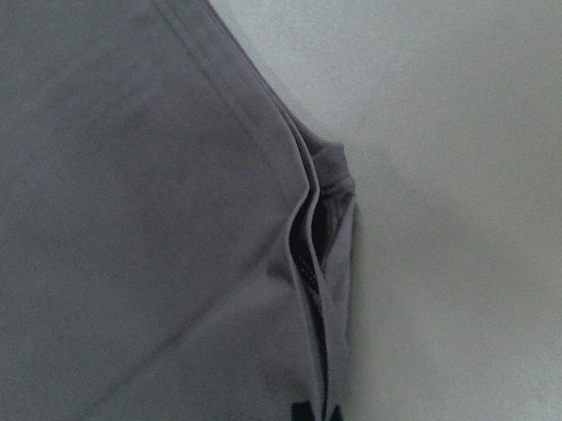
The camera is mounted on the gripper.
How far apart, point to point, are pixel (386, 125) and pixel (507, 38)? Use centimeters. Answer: around 7.3 centimeters
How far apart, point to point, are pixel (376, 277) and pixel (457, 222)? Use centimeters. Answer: around 5.0 centimeters
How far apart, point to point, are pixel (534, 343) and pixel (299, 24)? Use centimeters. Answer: around 20.4 centimeters
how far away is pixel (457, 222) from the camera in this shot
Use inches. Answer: around 8.1 inches
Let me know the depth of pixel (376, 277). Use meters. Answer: around 0.211 meters
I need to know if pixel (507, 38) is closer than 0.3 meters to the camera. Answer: yes
